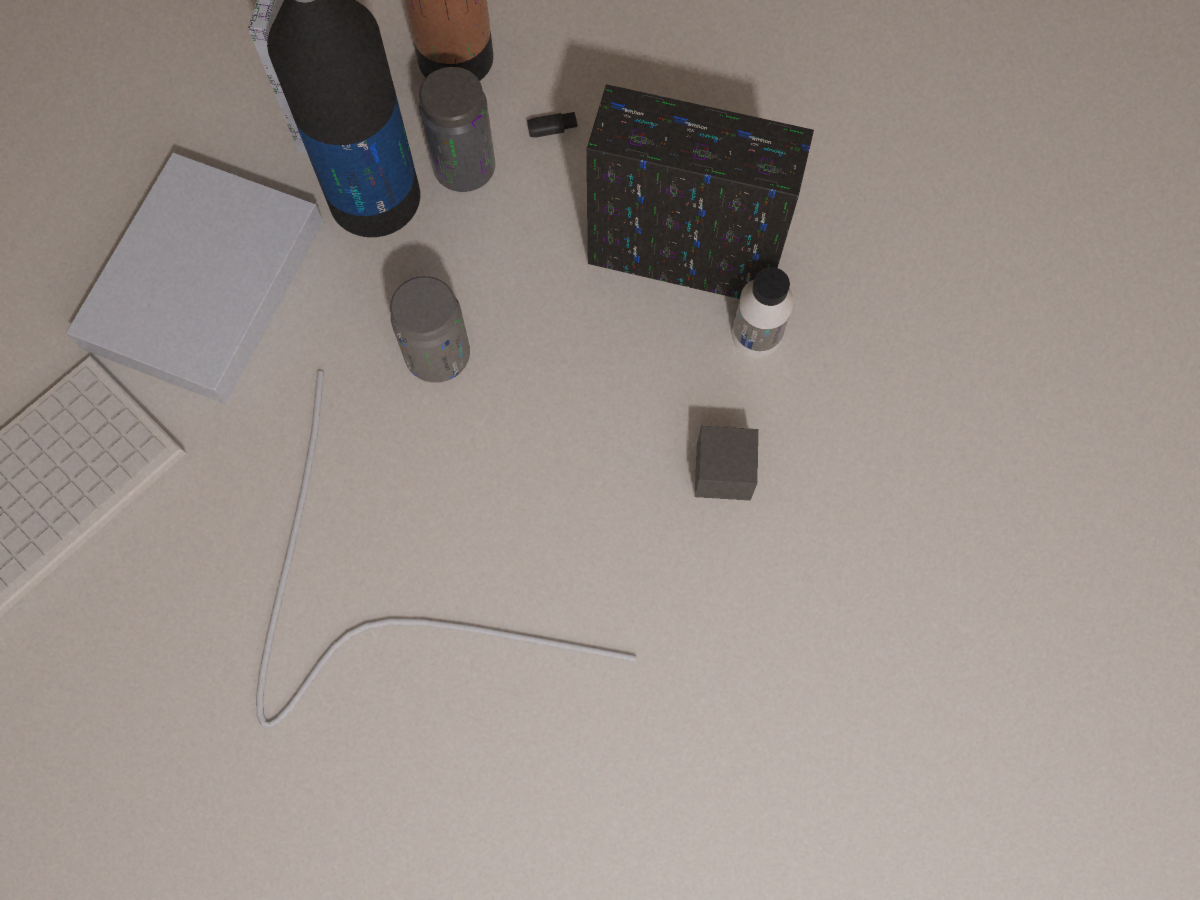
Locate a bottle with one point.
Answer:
[763, 313]

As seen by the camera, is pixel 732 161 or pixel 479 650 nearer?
pixel 732 161

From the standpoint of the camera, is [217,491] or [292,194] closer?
[217,491]

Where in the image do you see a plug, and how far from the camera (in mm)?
(551, 124), 1193 mm

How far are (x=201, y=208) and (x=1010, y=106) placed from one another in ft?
2.570

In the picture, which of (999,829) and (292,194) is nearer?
(999,829)

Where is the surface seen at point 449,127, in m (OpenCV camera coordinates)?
(-0.132, -0.282, 1.081)

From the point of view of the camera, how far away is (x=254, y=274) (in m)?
1.116

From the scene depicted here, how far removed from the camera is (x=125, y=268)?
3.666ft

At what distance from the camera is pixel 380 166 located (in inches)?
42.03

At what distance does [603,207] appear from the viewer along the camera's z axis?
3.460 ft

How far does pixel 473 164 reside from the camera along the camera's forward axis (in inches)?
44.84

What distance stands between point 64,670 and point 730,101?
0.803 meters

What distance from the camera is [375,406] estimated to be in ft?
3.648

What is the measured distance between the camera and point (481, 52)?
3.910ft

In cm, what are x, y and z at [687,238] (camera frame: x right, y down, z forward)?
(7.5, -18.2, 106.7)

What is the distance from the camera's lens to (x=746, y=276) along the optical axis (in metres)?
1.104

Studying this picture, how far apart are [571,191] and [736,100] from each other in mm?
192

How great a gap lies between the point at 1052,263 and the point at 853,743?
49.1 cm
